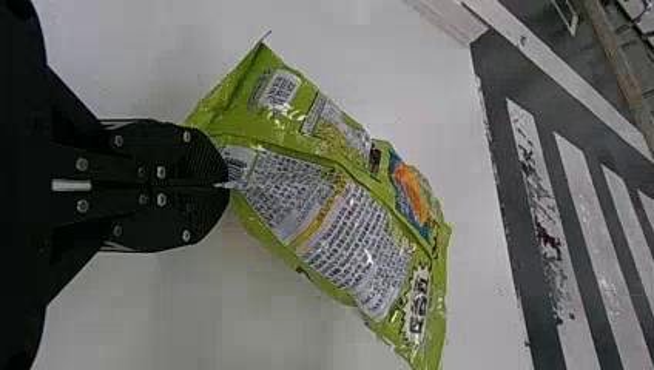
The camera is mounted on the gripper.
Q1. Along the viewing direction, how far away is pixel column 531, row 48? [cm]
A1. About 343.0 cm

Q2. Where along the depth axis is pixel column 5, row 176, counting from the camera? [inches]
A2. About 4.5 in

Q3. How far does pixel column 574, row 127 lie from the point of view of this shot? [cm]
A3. About 333.6 cm

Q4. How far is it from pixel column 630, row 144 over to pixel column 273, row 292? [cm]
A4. About 586.3 cm

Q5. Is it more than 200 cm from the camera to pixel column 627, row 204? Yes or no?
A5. Yes

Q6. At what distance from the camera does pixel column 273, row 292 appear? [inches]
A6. About 9.8 in

